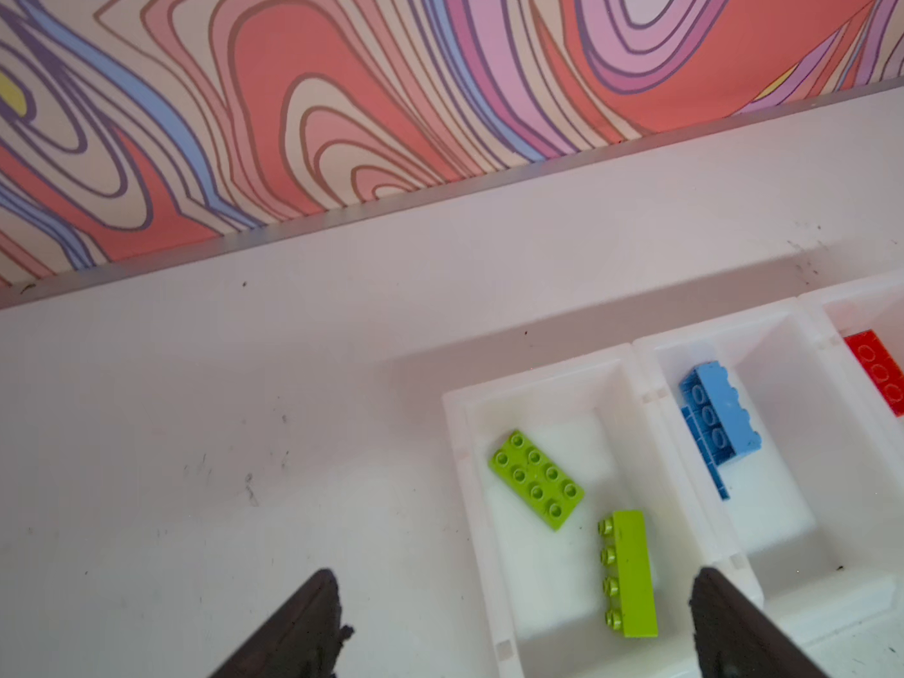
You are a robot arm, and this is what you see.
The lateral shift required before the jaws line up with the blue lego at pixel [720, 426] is 0.151 m right.
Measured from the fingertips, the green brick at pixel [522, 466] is 0.209 m away.
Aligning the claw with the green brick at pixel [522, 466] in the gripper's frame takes 0.008 m right and 0.115 m down.
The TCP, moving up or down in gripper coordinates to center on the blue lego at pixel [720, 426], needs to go 0.099 m down.
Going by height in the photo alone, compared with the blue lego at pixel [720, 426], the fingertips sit lower.
